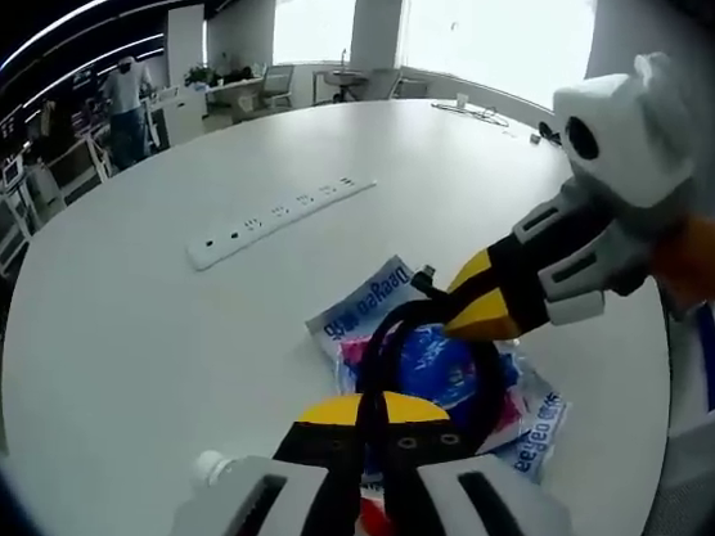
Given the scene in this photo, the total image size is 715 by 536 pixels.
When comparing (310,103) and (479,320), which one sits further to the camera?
(310,103)

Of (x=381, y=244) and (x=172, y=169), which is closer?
(x=381, y=244)

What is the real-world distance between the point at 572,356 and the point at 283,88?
3.077m

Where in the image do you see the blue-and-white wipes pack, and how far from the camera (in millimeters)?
(378, 301), 226 millimeters

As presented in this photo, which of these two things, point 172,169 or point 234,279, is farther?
point 172,169

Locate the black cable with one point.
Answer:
[398,336]

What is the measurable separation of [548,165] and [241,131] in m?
0.957

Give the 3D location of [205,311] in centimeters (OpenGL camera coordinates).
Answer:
(-14.5, -4.0, -22.6)

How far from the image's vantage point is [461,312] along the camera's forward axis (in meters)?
0.152

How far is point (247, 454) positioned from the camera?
0.142 m

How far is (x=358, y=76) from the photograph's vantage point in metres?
2.247

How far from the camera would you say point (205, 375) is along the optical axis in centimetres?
18.1

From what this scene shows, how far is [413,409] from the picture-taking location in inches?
3.47

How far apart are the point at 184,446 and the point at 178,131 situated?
2958mm

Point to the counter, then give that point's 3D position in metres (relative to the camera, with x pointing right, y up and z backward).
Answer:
(147, 342), at (-0.201, -0.068, -0.193)

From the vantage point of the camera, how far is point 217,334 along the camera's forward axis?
21.0 centimetres

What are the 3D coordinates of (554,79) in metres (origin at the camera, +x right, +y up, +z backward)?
(1.503, 1.504, -1.288)

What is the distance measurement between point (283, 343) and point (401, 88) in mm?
2335

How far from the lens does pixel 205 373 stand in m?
0.182

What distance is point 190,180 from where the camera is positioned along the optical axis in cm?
42.7
